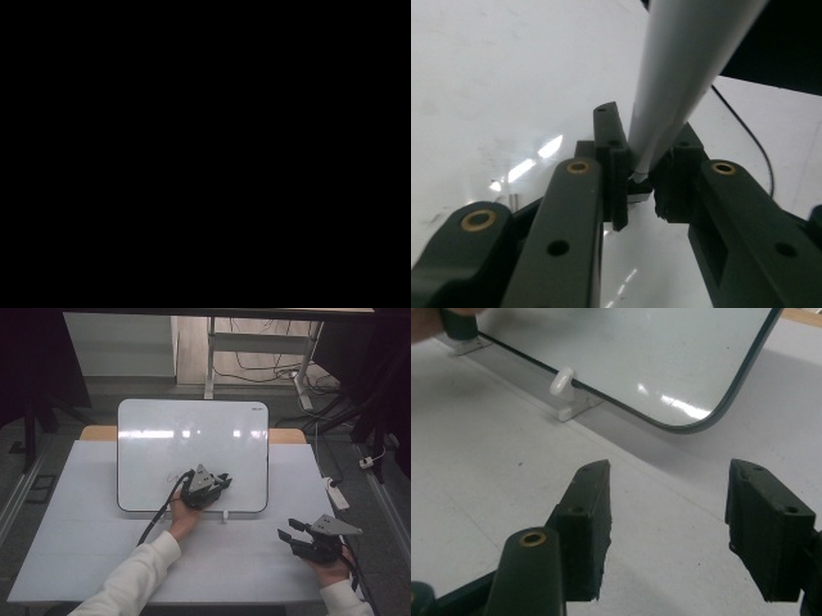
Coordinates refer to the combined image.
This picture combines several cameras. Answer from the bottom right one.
What's the range from the camera to the small white clip at (562, 384)? -> around 22.6 cm
Which one is closer to the lens, the point at (799, 392) or the point at (612, 350), in this image? -> the point at (612, 350)
Depth of the point at (539, 347) from the viewer? -> around 25.5 cm
What's the distance from my viewpoint to the point at (597, 507)? -> around 8.1 cm
Give me the depth of the point at (580, 612). -> around 14.6 cm
distance from camera to the point at (457, 532)? -> around 18.3 cm
